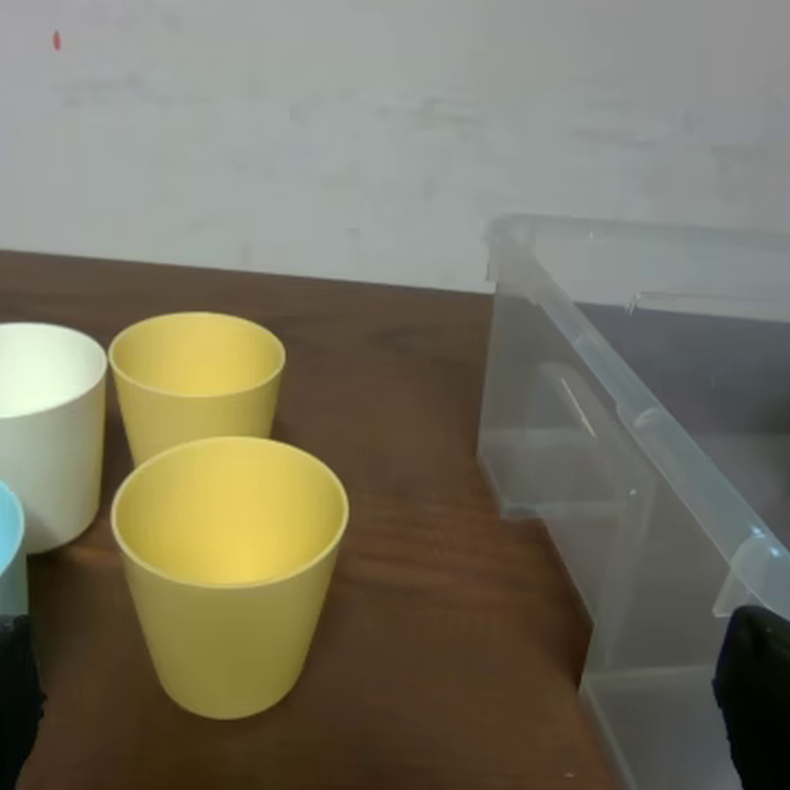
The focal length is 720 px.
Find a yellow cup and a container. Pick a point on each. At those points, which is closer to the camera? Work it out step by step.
Yellow cup: at (231, 508), depth ≈ 27.3 cm
Container: at (670, 328), depth ≈ 40.8 cm
Depths: 27.3 < 40.8
Closer to the camera: yellow cup
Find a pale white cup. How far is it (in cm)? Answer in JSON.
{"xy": [5, 380], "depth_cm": 32.5}
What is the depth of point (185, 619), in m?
0.218
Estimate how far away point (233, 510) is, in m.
0.273
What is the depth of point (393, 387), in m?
0.473
